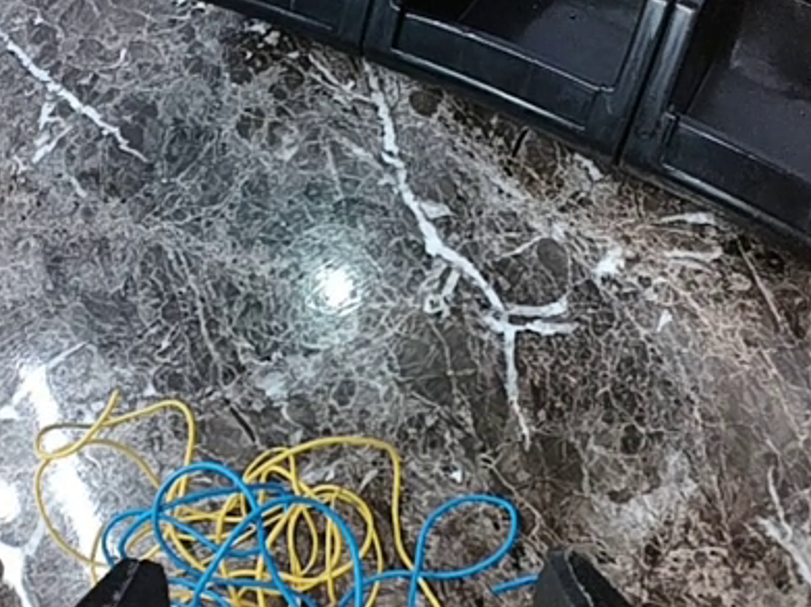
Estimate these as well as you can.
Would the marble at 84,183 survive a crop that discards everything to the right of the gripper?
Yes.
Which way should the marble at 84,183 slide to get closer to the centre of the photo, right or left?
Right.
